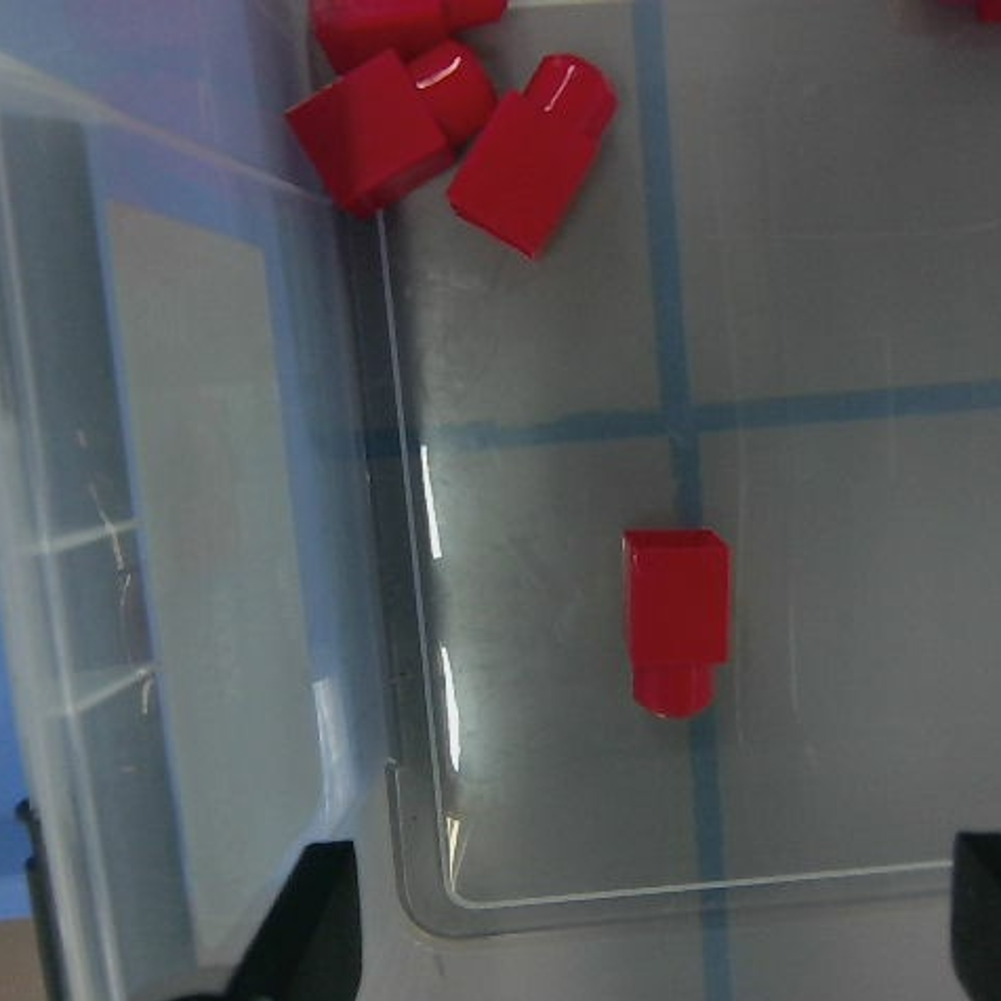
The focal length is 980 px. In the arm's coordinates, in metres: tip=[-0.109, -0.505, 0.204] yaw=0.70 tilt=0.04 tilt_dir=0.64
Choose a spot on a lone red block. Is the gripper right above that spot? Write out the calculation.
Lone red block: pixel (678, 615)
Where the gripper would land: (592, 614)
Offset right in the image: about 0.024 m
Offset up in the image: about 0.008 m
Image right, in the arm's axes = (cos(yaw), sin(yaw)) = (cos(0.70), sin(0.70)) = (0.765, 0.644)
Image up, in the arm's axes = (-sin(yaw), cos(yaw)) = (-0.644, 0.765)
Move = offset right * image right + offset up * image up = 0.024 * (0.765, 0.644) + 0.008 * (-0.644, 0.765) = (0.013, 0.022) m
New position = tip + move = (-0.109, -0.505) + (0.013, 0.022) = (-0.096, -0.483) m
Distance to move = sqrt(0.013^2 + 0.022^2) = 0.026 m
Lined up (within 0.02 m)? 0.026 >= 0.02, so no
